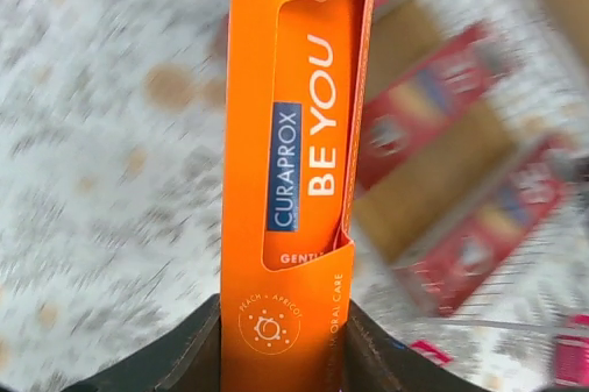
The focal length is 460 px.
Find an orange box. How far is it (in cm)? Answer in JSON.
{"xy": [299, 26], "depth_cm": 10.6}
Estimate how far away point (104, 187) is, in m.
0.35
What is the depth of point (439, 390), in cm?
7.4
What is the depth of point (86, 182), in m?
0.34
